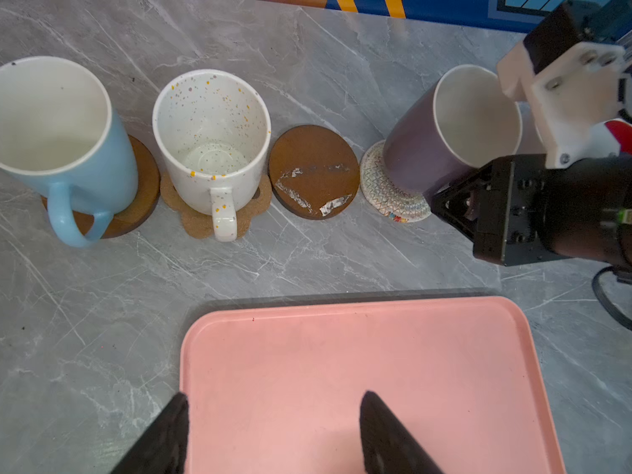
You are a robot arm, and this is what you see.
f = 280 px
How much approach distance remains between the fingertips and the light blue cup?
=> 0.185 m or so.
Is the gripper currently to the right of the light blue cup, so that it must move left? (yes/no)
=> yes
What's the planar correction from the current tool axis to the brown disc coaster located at (312,159)?
=> Move 0.046 m to the right and 0.026 m up.
How far is the tray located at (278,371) laterally from where the fingertips are?
=> For the tray: 0.005 m to the right.
